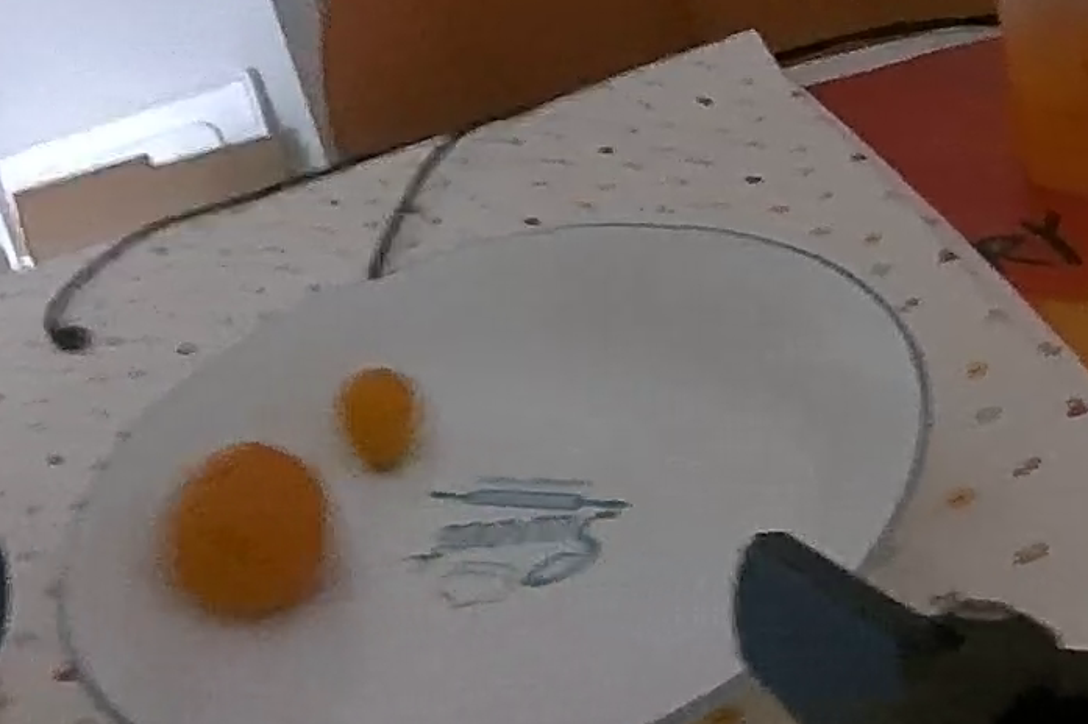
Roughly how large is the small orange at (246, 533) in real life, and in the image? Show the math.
Real size ≈ 4.2 cm
Edge pixels: (246, 443), (246, 618)
Apparent size = 618 - 443 = 175 px
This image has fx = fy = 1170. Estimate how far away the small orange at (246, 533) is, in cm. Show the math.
Depth = focal length × real size / apparent size = 1170 × 4.2 / 175 = 28.1 cm
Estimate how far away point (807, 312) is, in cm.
27.2
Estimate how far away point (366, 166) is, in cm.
55.3
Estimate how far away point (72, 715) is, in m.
0.27
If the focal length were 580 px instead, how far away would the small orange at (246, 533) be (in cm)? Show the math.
Depth = focal length × real size / apparent size = 580 × 4.2 / 175 = 13.9 cm
